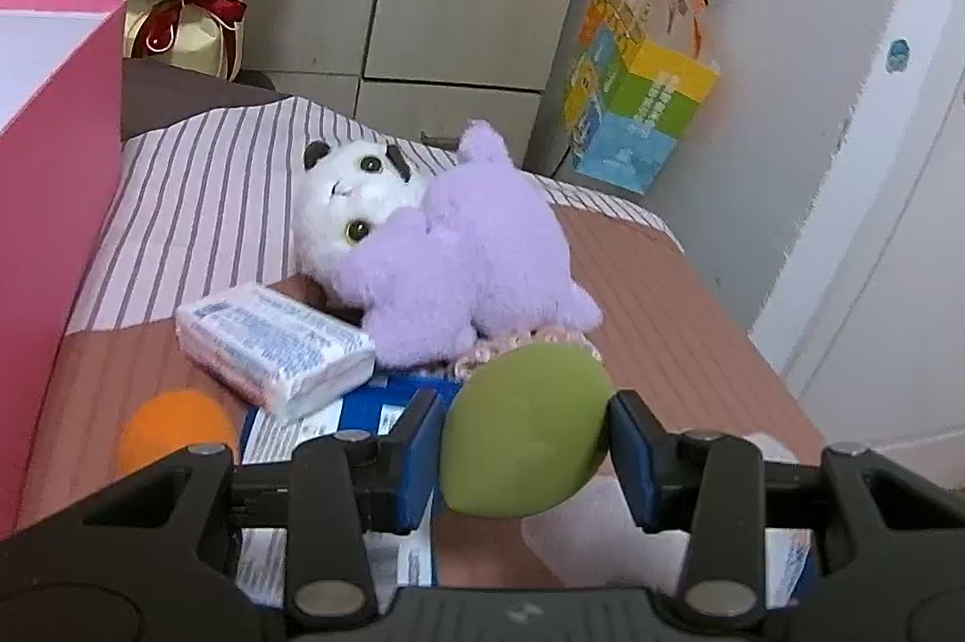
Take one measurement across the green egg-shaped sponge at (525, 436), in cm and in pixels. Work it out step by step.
Physical size ≈ 3.9 cm
Endpoints: (517, 516), (535, 343)
Size in pixels = sqrt((535 - 517)^2 + (516 - 343)^2) = 174 px
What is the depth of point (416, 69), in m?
1.07
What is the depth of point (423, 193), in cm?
27.2
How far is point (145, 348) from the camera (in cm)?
24.0
